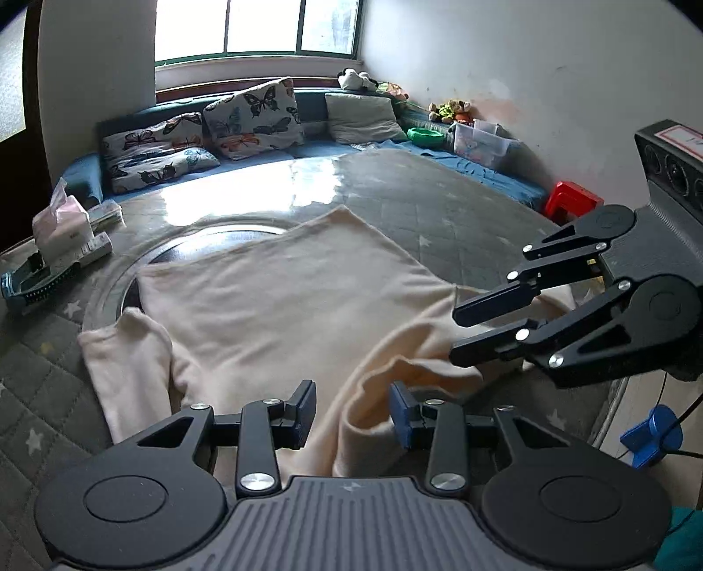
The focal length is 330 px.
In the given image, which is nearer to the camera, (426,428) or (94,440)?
(426,428)

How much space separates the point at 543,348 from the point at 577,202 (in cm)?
188.9

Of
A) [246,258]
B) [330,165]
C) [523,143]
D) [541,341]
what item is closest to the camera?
[541,341]

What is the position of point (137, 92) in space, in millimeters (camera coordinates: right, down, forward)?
(-1322, -1327, 1308)

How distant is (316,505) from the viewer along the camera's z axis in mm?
55

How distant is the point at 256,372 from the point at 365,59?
11.694ft

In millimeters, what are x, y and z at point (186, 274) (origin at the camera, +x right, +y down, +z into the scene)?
(-183, -38, 320)

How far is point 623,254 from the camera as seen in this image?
0.137m

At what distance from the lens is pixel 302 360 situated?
0.255m

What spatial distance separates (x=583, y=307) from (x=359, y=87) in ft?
8.941

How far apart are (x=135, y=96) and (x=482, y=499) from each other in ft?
7.502

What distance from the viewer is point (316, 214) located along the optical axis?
0.452m

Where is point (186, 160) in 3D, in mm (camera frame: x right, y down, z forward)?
(-883, -781, 1410)

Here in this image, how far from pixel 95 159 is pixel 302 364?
181.9 centimetres

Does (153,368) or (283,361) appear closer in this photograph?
(153,368)

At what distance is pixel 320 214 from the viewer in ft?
1.497

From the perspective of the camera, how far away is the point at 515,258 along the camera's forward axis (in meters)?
0.425

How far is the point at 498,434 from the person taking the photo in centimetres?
8.4

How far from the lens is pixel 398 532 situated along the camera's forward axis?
0.048m

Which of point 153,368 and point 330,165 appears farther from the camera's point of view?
point 330,165

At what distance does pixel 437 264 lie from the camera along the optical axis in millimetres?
385

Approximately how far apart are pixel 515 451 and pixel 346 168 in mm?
655

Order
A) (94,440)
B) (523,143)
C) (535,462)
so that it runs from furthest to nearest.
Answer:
(523,143)
(94,440)
(535,462)
